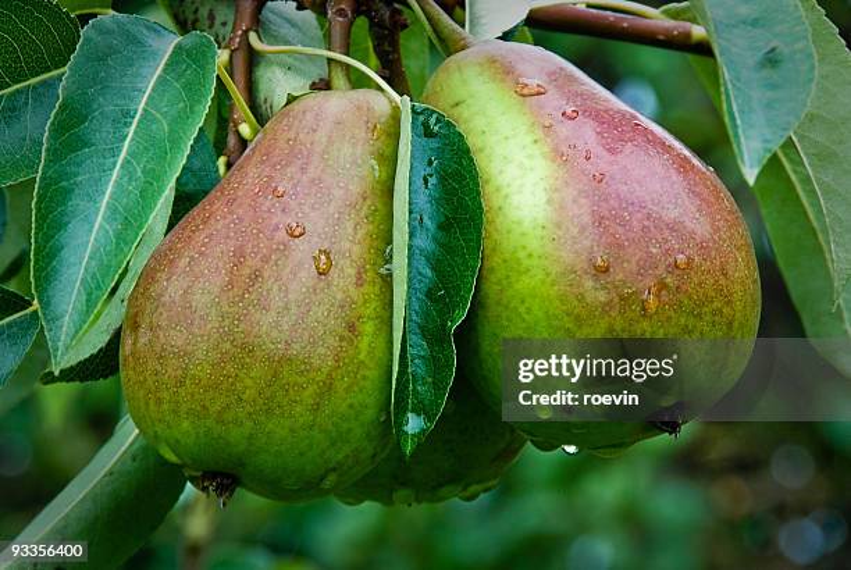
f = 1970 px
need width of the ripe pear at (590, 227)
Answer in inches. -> That'd be about 2.5 in.
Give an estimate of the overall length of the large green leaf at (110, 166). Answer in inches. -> Best guess, 3.0 in.
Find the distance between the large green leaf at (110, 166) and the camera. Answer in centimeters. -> Estimated at 41.1 cm.
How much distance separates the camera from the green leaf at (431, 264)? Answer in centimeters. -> Looks like 41.9 cm.
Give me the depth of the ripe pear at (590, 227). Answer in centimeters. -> Looks like 42.1 cm.
